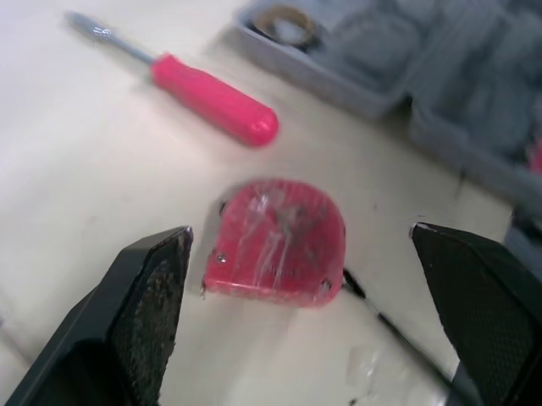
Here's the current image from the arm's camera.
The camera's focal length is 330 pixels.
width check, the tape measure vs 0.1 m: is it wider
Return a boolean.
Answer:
false
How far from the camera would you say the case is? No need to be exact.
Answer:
0.21 m
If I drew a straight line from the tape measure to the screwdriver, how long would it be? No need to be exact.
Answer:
0.09 m
